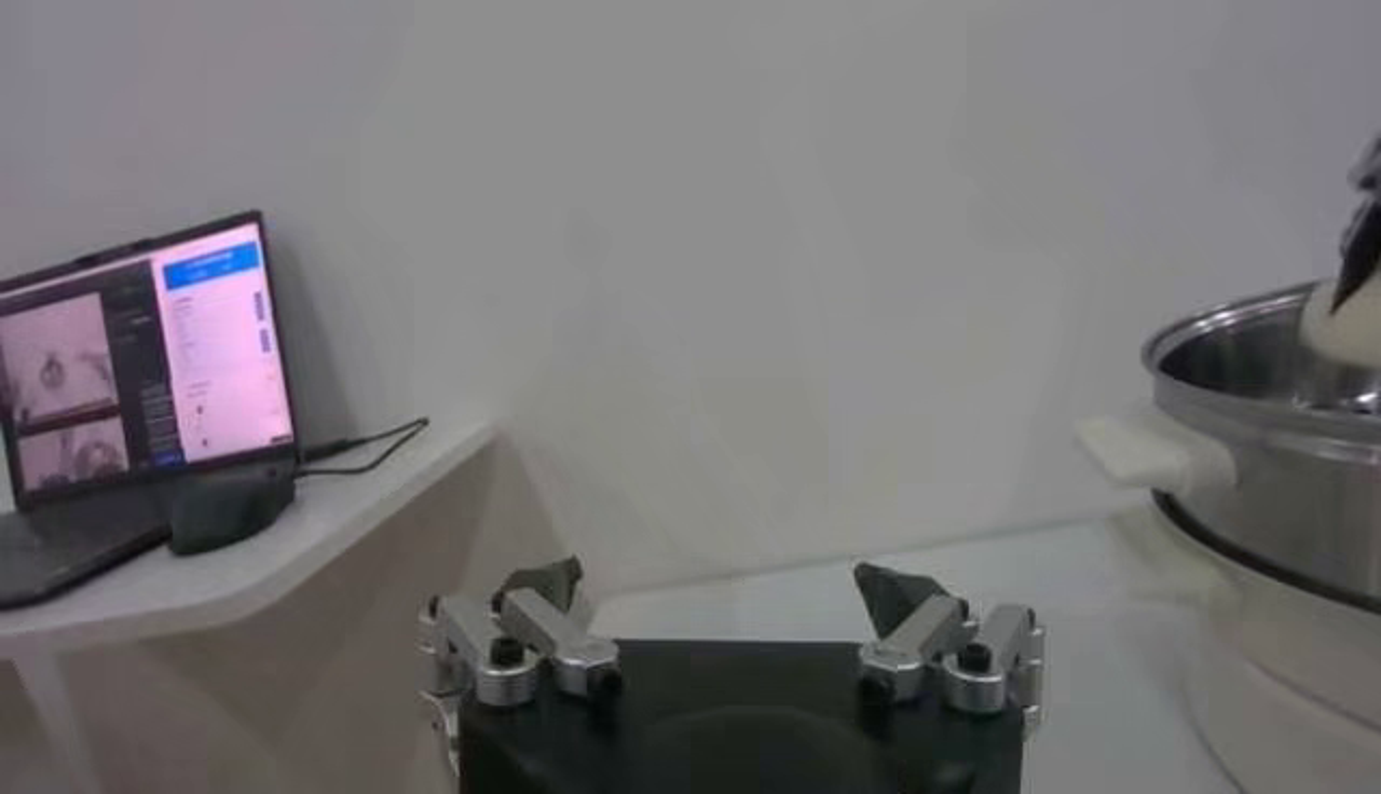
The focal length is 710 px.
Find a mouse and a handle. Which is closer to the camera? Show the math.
Mouse: at (231, 503), depth: about 49.6 cm
Handle: at (1149, 449), depth: about 32.4 cm
Compare the depths: 32.4 < 49.6
Answer: handle
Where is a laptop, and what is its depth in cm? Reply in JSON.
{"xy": [145, 398], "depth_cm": 70.9}
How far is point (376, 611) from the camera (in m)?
0.779
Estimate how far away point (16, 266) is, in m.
0.754
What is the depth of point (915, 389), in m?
0.640
